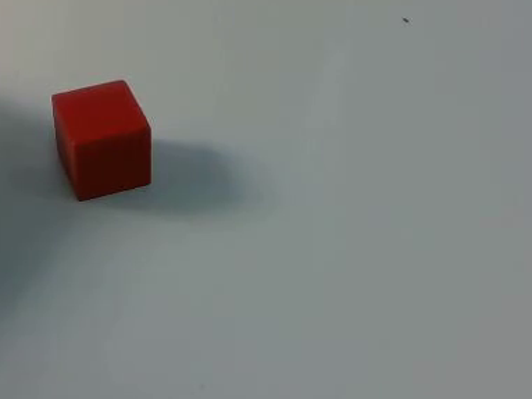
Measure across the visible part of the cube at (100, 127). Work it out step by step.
Real size ≈ 6.8 cm
Edge pixels: (91, 86), (116, 191)
Apparent size = √((116 − 91)² + (191 − 86)²) = 108 px
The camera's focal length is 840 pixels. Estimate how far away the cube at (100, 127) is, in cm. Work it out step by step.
Distance = focal length × real size ÷ apparent size = 840 × 6.8 ÷ 108 = 52.9 cm
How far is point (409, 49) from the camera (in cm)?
64.0
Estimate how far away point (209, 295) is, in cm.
48.5
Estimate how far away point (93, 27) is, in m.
0.661
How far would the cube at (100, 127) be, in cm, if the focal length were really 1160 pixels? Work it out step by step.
Distance = focal length × real size ÷ apparent size = 1160 × 6.8 ÷ 108 = 73.0 cm
